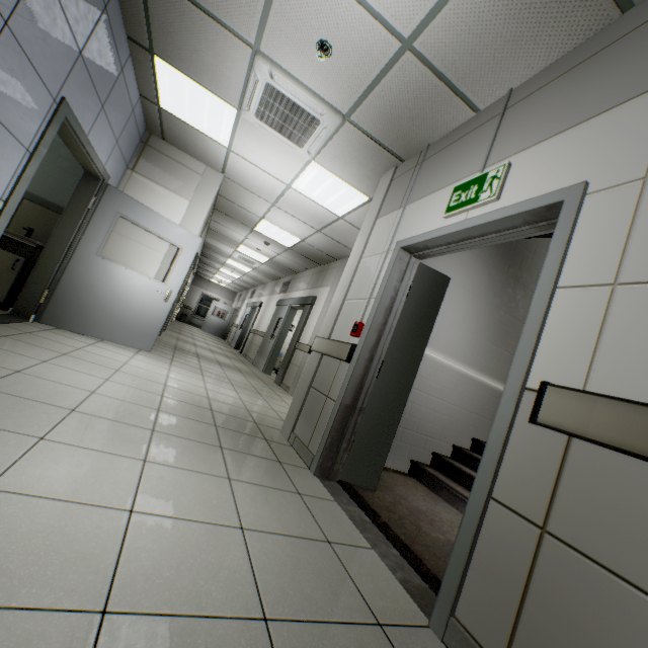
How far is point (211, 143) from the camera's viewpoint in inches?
189

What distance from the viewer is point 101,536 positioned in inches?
46.5

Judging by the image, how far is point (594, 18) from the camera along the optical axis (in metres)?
1.87

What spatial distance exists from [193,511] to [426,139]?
11.7ft

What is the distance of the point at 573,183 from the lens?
1.67 metres

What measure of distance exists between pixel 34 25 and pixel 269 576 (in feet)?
12.0

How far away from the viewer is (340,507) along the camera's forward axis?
2250 mm

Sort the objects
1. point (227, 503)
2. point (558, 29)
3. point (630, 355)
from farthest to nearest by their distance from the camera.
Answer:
point (558, 29) → point (227, 503) → point (630, 355)

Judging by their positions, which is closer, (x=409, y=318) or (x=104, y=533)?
(x=104, y=533)

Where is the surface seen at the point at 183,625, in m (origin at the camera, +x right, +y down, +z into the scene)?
(-0.42, 0.90, 0.97)

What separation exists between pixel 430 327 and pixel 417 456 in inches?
78.2

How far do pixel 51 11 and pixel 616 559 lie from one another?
4.32 m

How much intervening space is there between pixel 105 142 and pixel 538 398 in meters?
5.13

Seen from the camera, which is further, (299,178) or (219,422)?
(299,178)

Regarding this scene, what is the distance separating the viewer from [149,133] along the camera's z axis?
5.24m

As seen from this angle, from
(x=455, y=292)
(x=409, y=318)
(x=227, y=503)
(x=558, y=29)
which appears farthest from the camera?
(x=455, y=292)

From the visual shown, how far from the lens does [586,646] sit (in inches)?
39.2

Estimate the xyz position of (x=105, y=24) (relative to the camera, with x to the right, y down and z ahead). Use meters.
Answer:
(-2.00, -2.75, 2.98)

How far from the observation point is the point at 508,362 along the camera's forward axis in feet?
15.4

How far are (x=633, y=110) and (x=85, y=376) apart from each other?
411cm

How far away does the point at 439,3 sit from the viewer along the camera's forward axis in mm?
2094

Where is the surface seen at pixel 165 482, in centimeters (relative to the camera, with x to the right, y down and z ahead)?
(-83, 83, 170)

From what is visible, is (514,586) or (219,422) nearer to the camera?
(514,586)
